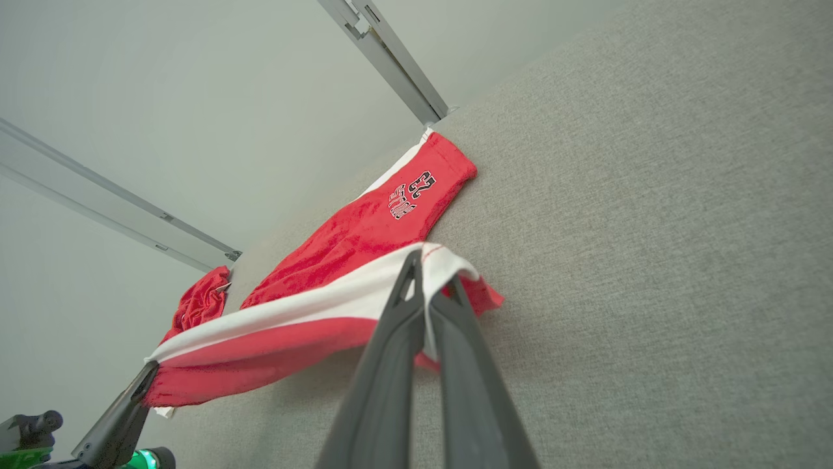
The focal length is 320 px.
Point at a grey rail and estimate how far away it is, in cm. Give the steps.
Position in the image: (390, 58)
Opposite edges: (372, 65), (402, 41)
Size in pixels = √((402 − 372)² + (65 − 41)²) = 38 px
Physical size ≈ 7.9 cm
Depth = focal length × physical size / size in pixels = 320 × 7.9 / 38 = 66.5 cm
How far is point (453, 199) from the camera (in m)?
0.32
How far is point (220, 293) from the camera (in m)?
0.61
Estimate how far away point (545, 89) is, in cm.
32.8
